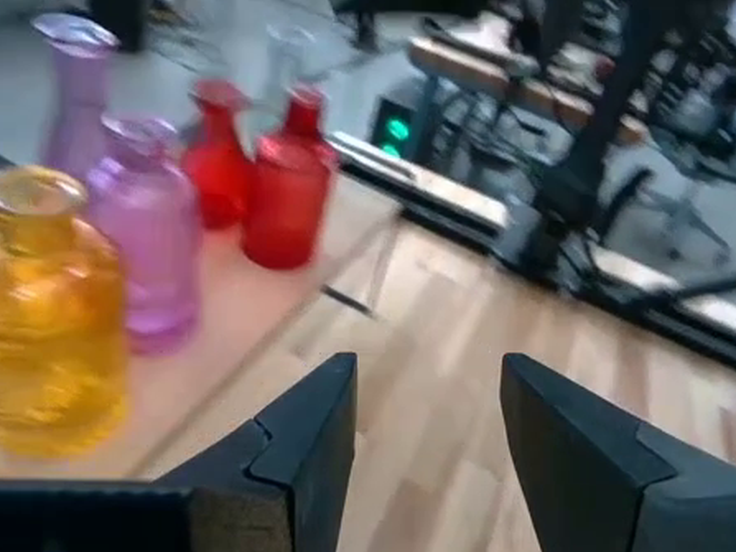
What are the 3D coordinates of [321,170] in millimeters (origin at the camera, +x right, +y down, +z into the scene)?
(-31, -71, 363)

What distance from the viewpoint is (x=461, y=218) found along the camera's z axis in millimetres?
812

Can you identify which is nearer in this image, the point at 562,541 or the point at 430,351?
the point at 562,541

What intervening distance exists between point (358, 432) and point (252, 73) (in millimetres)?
3403

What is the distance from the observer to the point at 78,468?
0.824 feet

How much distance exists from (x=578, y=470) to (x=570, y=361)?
601mm

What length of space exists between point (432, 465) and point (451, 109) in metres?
2.100

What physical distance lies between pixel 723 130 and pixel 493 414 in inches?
65.30

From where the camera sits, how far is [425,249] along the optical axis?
2.456 feet

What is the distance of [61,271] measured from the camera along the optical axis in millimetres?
207

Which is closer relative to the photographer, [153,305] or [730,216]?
[153,305]

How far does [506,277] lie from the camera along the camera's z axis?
740 mm

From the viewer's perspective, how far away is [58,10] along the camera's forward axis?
3.368m

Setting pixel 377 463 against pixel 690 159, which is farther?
pixel 690 159

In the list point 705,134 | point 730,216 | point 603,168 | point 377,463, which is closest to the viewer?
point 377,463

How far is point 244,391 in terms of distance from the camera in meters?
0.488

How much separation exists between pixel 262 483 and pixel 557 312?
2.293 ft

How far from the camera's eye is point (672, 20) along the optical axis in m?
0.530

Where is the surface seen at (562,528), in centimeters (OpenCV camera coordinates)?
(2.9, 3.8, 7.7)

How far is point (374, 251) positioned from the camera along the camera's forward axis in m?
0.714

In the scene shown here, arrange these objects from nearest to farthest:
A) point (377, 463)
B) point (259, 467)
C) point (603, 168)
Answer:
point (259, 467)
point (377, 463)
point (603, 168)

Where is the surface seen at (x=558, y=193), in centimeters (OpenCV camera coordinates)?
(24.5, -10.5, 67.5)

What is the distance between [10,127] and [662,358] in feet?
8.569
